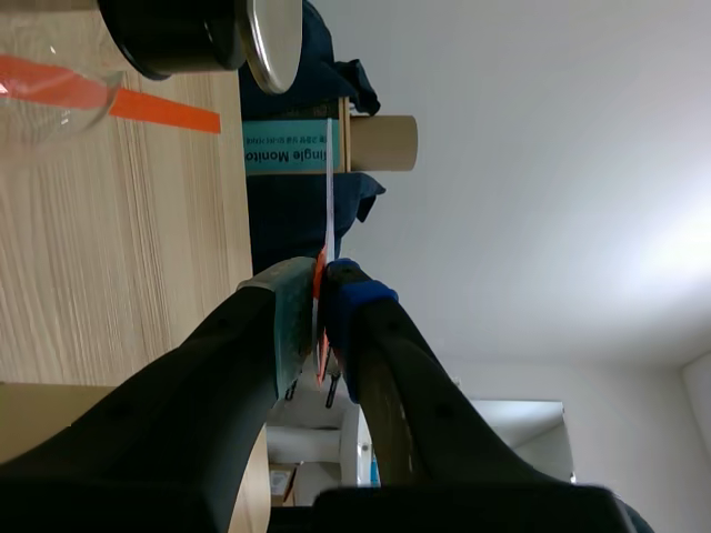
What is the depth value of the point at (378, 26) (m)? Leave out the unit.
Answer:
0.906
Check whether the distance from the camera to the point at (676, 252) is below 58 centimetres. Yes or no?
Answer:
no
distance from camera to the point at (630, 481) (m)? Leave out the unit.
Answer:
2.086
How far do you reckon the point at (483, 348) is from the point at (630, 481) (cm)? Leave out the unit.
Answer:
93.2
